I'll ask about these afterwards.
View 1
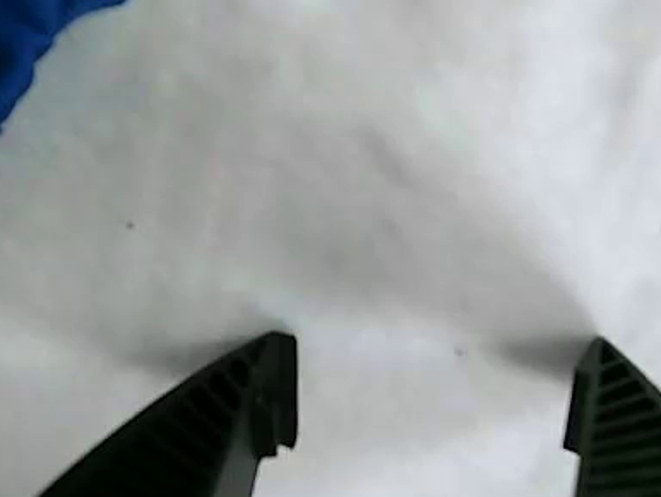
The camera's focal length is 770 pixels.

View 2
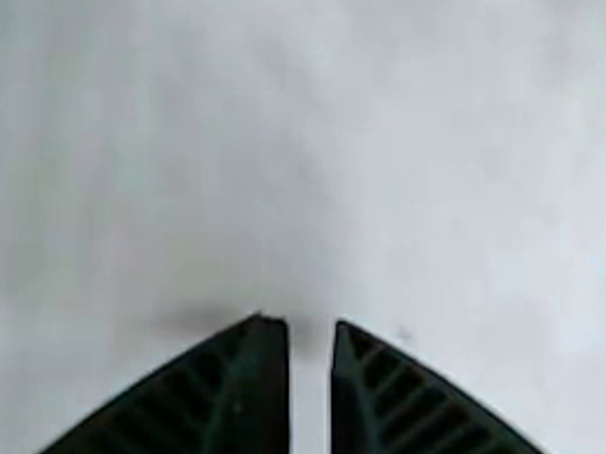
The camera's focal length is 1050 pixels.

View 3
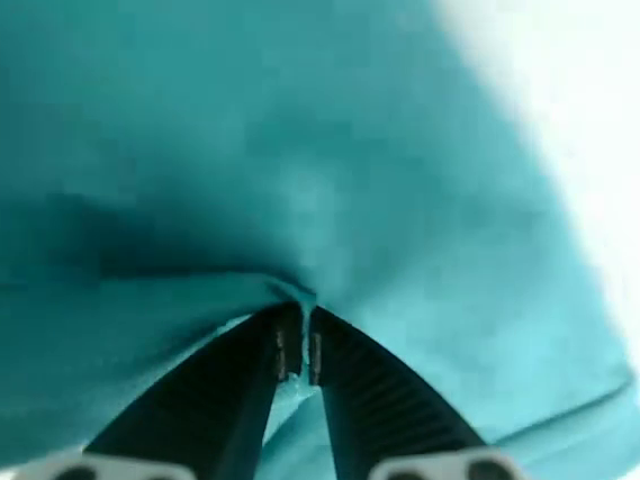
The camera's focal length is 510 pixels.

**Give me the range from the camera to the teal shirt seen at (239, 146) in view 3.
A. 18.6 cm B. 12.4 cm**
B.

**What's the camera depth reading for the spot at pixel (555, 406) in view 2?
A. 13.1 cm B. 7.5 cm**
A.

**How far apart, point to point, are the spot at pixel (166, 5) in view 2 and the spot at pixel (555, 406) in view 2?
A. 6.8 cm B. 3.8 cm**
A.

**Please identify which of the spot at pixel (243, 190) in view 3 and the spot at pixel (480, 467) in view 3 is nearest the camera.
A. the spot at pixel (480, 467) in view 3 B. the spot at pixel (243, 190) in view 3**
A.

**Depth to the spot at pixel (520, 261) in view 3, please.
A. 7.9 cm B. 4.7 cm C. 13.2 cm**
C.

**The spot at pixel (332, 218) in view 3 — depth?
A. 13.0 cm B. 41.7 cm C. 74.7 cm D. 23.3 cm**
A.

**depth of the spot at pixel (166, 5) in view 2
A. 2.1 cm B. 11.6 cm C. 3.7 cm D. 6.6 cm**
B.

